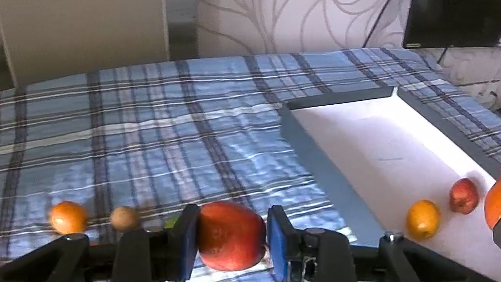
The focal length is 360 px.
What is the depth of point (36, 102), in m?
0.43
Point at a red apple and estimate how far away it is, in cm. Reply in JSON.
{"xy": [231, 232], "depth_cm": 13.4}
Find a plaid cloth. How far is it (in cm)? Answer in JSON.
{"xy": [162, 137], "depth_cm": 41.6}
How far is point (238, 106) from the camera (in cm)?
47.4
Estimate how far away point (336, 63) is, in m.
0.58
